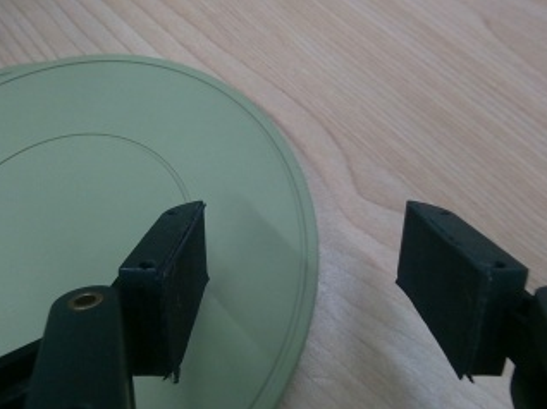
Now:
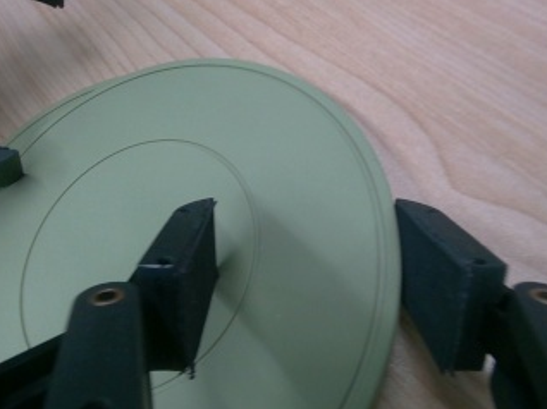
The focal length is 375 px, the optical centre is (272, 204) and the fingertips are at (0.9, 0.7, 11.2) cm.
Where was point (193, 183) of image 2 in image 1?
[130, 180]
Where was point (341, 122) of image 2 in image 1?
[268, 131]
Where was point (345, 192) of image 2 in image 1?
[273, 195]
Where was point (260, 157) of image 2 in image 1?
[195, 159]
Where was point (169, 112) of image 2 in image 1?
[100, 108]
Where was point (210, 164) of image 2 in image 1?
[145, 163]
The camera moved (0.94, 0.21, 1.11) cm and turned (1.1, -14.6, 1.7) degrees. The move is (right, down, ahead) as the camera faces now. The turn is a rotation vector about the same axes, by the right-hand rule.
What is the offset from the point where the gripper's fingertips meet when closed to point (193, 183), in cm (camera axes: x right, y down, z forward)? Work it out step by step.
Same point in image 1: (130, 180)
Lens distortion: small
Corrected for the turn = (130, 180) rotated by (-1.1, 14.6, -1.7) degrees = (231, 191)
Shift in x = 231 − 193 = 38 px
Pixels from centre = 231 − 272 = -41 px
Depth = (focal length × move right − pixels from centre × move ahead) / shift = (375 × 0.94 − (-41) × 1.11) / 38 = (352.5 − (-45.51)) / 38 = 398.01 / 38 = 10.5 cm
Right of the camera = (x − centre x) × depth / focal length = (193 − 272) × 10.5 / 375 = -2.2 cm
Down from the camera = (y − centre y) × depth / focal length = (183 − 204) × 10.5 / 375 = -0.6 cm
From the fingertips = (right, down, depth) − fingertips = (-2.2, -0.6, 10.5) − (0.9, 0.7, 11.2) = (-3.1, -1.3, -0.7) cm
Would the fingertips close on that exact spot? maybe
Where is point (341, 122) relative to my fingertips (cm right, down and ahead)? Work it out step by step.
Same point in image 1: (268, 131)
Lens distortion: small
Corrected for the turn = (268, 131) rotated by (-1.1, 14.6, -1.7) degrees = (363, 135)
Shift in x = 363 − 341 = 22 px
Pixels from centre = 363 − 272 = 91 px
Depth = (focal length × move right − pixels from centre × move ahead) / shift = (375 × 0.94 − 91 × 1.11) / 22 = (352.5 − 101.01) / 22 = 251.49 / 22 = 11.4 cm
Right of the camera = (x − centre x) × depth / focal length = (341 − 272) × 11.4 / 375 = 2.1 cm
Down from the camera = (y − centre y) × depth / focal length = (122 − 204) × 11.4 / 375 = -2.5 cm
From the fingertips = (right, down, depth) − fingertips = (2.1, -2.5, 11.4) − (0.9, 0.7, 11.2) = (1.2, -3.2, 0.2) cm
Would the fingertips close on that exact spot? no
